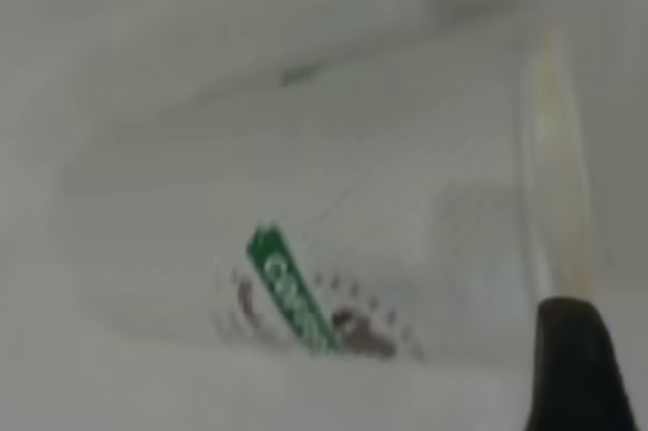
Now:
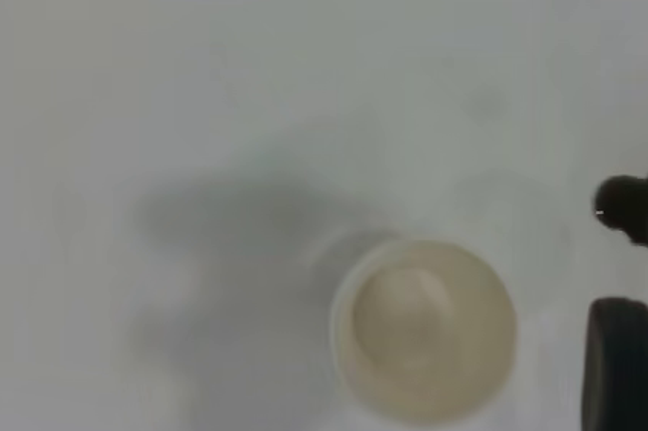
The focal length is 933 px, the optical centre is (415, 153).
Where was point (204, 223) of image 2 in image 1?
out of view
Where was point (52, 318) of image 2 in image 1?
out of view
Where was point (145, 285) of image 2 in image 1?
out of view
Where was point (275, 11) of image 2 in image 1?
out of view
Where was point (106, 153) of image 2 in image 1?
out of view
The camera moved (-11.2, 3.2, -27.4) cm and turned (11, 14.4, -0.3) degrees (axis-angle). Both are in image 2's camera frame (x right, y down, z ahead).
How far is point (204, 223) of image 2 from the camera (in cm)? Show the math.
In image 1: out of view, so can't triangulate
Depth ~ 52.3 cm
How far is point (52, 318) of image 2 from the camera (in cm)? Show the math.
In image 1: out of view, so can't triangulate
Depth ~ 51.1 cm
